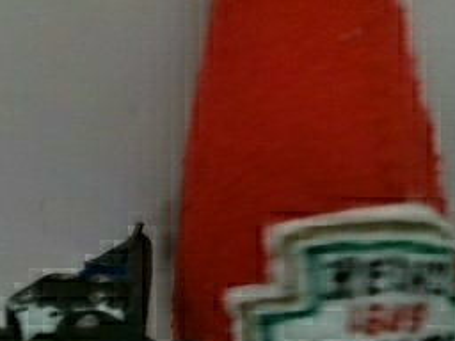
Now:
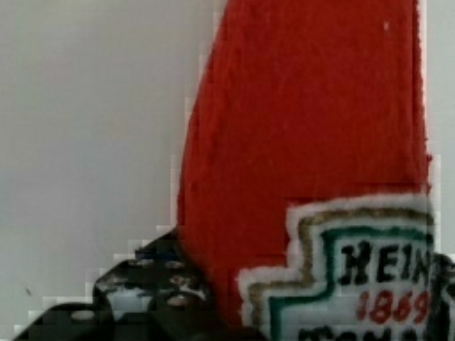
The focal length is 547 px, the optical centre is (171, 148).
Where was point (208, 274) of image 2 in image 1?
on the gripper
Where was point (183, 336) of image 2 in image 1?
on the gripper
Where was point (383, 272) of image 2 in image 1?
moved
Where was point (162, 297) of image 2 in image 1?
on the gripper
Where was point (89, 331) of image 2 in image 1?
on the gripper
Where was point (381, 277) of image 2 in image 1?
moved
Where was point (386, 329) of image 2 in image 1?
moved
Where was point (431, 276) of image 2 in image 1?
on the gripper
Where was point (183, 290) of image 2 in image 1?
on the gripper
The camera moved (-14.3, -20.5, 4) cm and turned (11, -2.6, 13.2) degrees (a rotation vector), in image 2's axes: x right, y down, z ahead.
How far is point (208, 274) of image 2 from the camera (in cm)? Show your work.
Match in image 1: it moves with the camera, so can't triangulate
Depth ≈ 12.1 cm
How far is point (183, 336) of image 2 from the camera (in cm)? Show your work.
Match in image 1: it moves with the camera, so can't triangulate
Depth ≈ 9.6 cm
